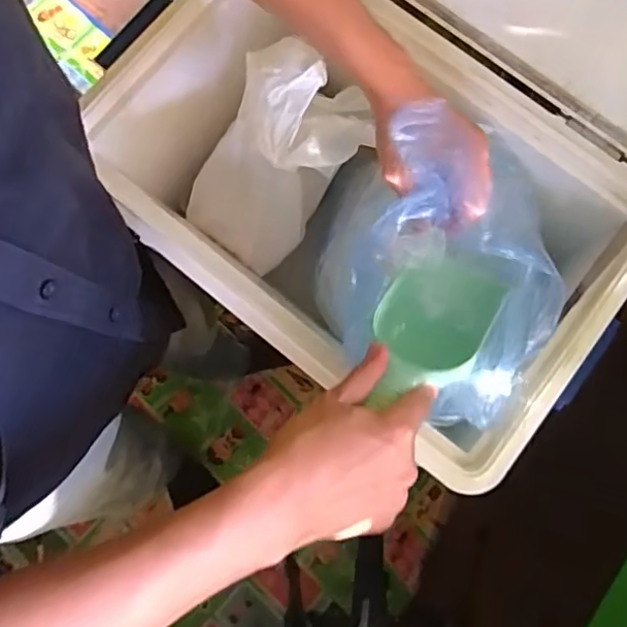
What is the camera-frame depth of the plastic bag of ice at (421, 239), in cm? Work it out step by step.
Edge pixels: (373, 180), (483, 429)
Actual size across the line of sight: about 23.2 cm
Size in the image = sqrt((483 - 373)^2 + (429 - 180)^2) = 272 px
Focal length: about 590 px
Depth = focal length * actual size / size in the image = 590 * 23.2 / 272 = 50.3 cm
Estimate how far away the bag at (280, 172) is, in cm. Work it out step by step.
Edge pixels: (322, 58), (195, 228)
Actual size across the line of sight: about 21.0 cm
Size in the image = sqrt((322 - 195)^2 + (228 - 58)^2) = 212 px
Depth = focal length * actual size / size in the image = 590 * 21.0 / 212 = 58.4 cm
